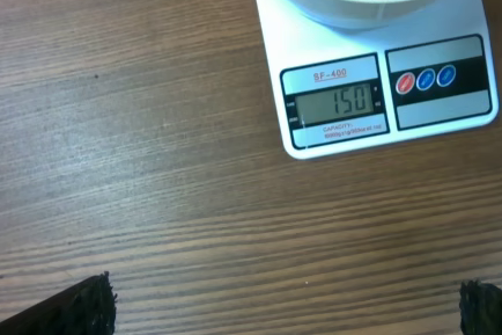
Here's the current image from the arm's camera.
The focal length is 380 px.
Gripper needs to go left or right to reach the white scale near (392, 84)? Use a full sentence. The lateral correction needed for the white scale near (392, 84) is to the right.
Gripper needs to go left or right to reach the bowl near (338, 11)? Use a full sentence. The lateral correction needed for the bowl near (338, 11) is to the right.
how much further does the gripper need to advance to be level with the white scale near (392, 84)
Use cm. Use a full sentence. Along where the gripper points, the separation between its tips and the white scale near (392, 84) is 18.5 centimeters.
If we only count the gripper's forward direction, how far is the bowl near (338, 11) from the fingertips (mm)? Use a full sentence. Depth-wise, along the approach, the bowl near (338, 11) lies in front of the fingers by 138 millimeters.
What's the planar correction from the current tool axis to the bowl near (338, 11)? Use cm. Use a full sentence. The sideways and vertical offset from the gripper's axis to the bowl near (338, 11) is 2.2 centimeters to the right and 5.9 centimeters up.
